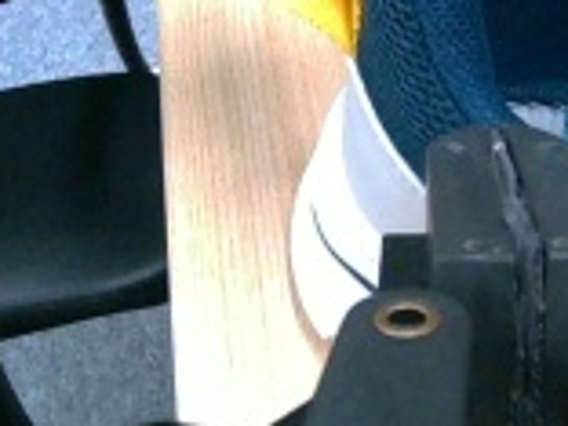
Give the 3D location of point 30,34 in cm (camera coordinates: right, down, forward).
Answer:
(-37.8, -27.6, 127.3)

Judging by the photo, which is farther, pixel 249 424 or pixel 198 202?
pixel 198 202

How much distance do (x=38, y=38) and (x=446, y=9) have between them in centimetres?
124.2

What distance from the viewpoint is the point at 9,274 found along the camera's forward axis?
247 mm

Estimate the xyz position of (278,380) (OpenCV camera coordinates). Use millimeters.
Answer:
(0, 37, 183)

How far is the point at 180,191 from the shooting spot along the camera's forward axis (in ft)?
0.733

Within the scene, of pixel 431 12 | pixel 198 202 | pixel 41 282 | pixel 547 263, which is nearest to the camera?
pixel 547 263

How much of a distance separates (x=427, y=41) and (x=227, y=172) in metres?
0.116

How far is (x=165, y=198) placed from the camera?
0.224m

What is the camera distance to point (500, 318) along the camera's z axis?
76 mm

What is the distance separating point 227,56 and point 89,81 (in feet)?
0.195

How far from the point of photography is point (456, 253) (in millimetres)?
77

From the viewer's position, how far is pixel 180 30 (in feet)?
0.858

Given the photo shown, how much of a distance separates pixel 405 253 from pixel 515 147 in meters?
0.019

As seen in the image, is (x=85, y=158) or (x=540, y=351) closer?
(x=540, y=351)

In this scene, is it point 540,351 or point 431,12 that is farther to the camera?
point 431,12

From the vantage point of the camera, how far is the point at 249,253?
204 millimetres

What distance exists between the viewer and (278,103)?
0.755 ft

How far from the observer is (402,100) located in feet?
0.350

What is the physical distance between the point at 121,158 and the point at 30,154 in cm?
3.2

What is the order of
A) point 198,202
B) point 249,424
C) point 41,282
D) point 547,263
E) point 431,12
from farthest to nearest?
point 41,282 > point 198,202 > point 249,424 > point 431,12 > point 547,263

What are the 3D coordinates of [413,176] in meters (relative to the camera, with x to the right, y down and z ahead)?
(0.018, -0.005, 0.110)
